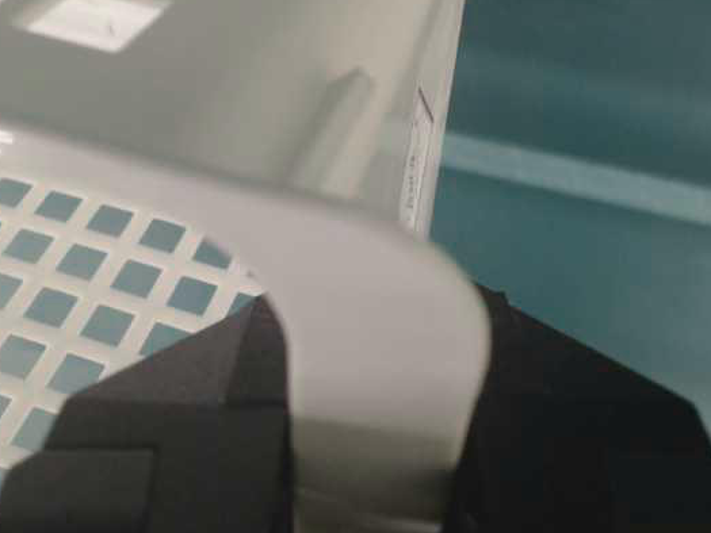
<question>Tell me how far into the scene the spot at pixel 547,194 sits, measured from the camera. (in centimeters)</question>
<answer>29.8 cm.</answer>
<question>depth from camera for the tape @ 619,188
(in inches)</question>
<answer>11.3 in.</answer>
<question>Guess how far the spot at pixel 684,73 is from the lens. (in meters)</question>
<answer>0.261 m.</answer>
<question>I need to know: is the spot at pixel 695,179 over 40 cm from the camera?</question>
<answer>No.</answer>
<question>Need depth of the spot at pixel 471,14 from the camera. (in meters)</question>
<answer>0.271 m.</answer>
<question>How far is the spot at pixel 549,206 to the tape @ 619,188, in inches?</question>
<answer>1.0 in.</answer>
